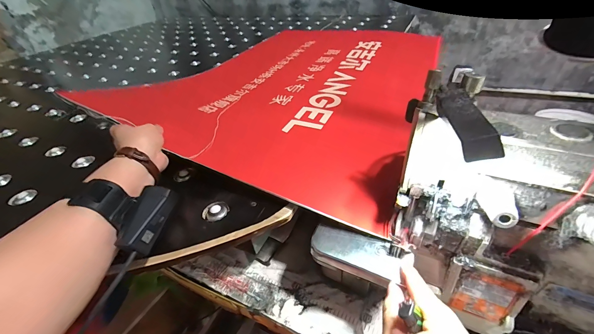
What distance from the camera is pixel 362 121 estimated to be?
478mm

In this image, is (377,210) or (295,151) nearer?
(377,210)

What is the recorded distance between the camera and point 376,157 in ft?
1.287

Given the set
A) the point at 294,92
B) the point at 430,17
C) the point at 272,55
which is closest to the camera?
the point at 294,92

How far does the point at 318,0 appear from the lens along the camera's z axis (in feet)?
5.276

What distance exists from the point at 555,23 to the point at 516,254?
38.8 centimetres

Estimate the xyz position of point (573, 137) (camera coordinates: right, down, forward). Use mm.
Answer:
(260, -28, 248)

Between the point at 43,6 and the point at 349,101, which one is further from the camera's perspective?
the point at 43,6

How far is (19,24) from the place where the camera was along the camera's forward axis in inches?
55.97

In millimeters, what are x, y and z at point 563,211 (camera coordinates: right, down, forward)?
(218, 37, 216)

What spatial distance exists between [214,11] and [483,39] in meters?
1.727

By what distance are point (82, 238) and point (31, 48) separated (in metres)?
1.775

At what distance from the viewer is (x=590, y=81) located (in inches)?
52.25

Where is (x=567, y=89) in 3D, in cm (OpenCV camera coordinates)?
(142.7, -41.0, 139.2)

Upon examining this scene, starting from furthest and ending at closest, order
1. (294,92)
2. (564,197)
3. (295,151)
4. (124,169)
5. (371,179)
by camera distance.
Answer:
(294,92), (295,151), (371,179), (124,169), (564,197)

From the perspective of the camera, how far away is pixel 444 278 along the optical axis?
292 millimetres

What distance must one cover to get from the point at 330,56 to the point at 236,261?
2.060ft

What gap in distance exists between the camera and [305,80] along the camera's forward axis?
652 mm

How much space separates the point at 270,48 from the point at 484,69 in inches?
48.48

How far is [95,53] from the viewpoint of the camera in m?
1.102

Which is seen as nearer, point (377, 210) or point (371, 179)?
point (377, 210)

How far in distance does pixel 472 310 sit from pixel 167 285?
758mm

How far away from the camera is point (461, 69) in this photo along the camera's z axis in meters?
1.486
